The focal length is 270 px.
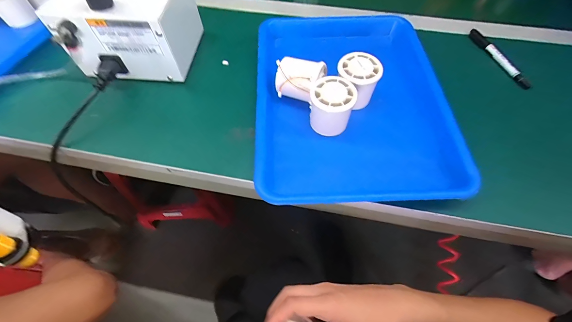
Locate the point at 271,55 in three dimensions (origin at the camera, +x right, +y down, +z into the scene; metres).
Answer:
(-0.024, -0.172, 0.445)

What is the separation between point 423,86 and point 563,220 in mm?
517

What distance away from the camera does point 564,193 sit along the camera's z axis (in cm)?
56.9

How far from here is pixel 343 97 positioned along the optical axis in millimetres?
330

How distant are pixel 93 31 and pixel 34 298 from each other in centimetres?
50.0

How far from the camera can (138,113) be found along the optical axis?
1.415 ft

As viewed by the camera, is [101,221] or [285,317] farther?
[101,221]

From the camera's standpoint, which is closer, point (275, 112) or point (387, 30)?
point (275, 112)

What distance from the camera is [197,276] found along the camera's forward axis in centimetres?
110.5

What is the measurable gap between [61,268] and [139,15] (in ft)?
2.022

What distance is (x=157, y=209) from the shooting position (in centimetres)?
96.9

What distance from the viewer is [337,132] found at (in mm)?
370

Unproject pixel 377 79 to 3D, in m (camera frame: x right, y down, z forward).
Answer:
(0.117, -0.104, 0.350)

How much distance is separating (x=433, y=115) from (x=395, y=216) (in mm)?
148

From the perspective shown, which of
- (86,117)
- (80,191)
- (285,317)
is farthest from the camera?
(80,191)

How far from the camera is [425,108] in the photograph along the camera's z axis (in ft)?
1.238

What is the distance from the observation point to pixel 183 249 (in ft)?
3.548

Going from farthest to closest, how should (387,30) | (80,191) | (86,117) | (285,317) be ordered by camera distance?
1. (80,191)
2. (387,30)
3. (86,117)
4. (285,317)

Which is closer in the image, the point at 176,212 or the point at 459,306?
the point at 459,306

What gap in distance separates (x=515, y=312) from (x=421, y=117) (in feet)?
0.853

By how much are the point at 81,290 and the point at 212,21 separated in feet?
1.912

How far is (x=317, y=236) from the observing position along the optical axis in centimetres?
96.8

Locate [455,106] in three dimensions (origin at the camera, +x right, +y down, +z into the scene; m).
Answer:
(0.342, -0.109, 0.552)
